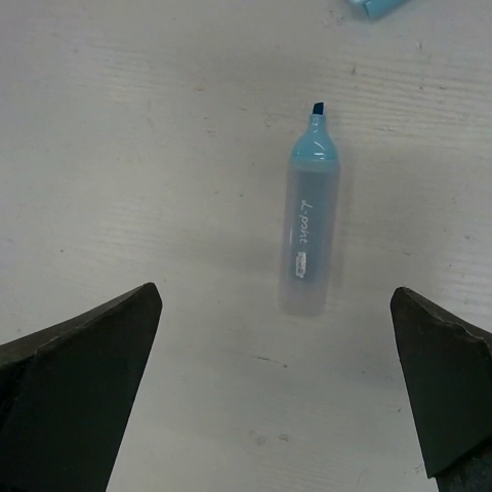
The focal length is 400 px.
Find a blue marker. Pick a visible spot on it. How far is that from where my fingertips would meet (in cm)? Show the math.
Where the fingertips would meet: at (274, 296), depth: about 14.9 cm
Blue marker: at (313, 181), depth: about 18.9 cm
Forward = object depth - fingertip depth = 18.9 - 14.9 = 4.0 cm
Right of the fingertips: about 1.6 cm
Down from the fingertips: about -4.9 cm
Straight-line distance = sqrt(forward^2 + right^2 + down^2) = sqrt(4.0^2 + 1.6^2 + (-4.9)^2) = 6.5 cm
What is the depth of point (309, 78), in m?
0.191
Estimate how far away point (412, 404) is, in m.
0.126
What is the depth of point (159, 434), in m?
0.262
